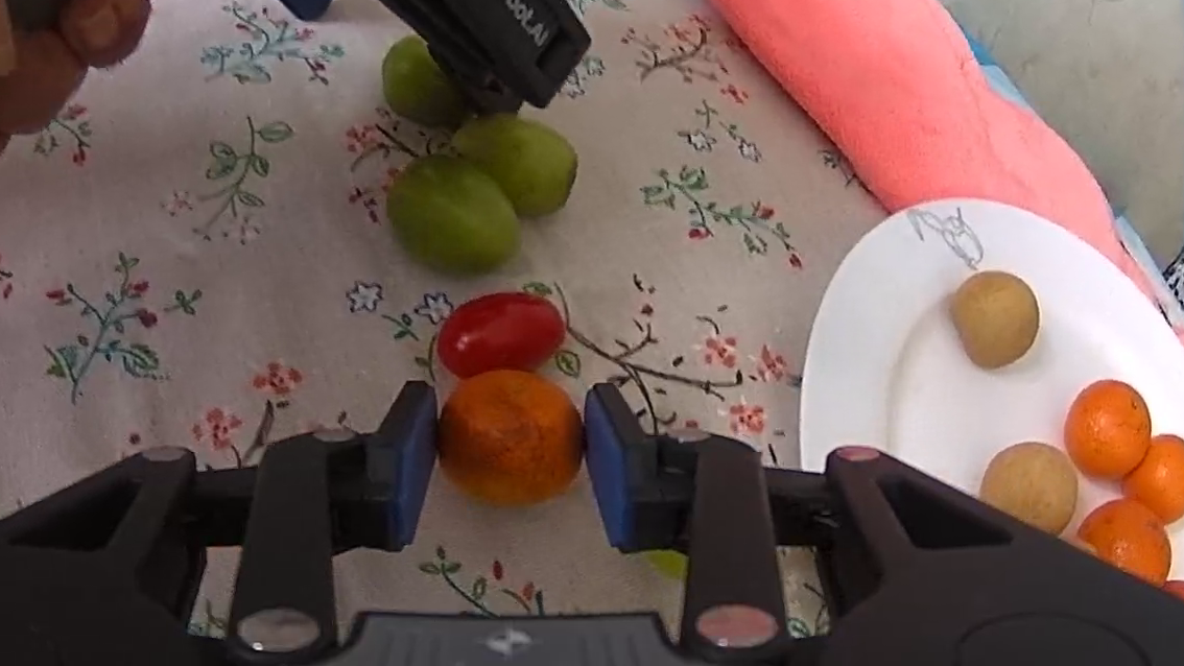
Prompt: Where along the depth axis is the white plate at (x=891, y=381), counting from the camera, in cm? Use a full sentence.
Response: The depth of the white plate at (x=891, y=381) is 19.6cm.

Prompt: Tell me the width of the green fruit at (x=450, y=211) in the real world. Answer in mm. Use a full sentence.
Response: The green fruit at (x=450, y=211) is approximately 34mm in width.

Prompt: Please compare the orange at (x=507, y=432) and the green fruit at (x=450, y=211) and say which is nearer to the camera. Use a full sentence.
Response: Of the orange at (x=507, y=432) and the green fruit at (x=450, y=211), the camera is closer to the orange.

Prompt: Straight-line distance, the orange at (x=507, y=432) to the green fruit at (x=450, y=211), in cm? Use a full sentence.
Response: The estimated distance from the green fruit at (x=450, y=211) to the orange at (x=507, y=432) is 7.5cm.

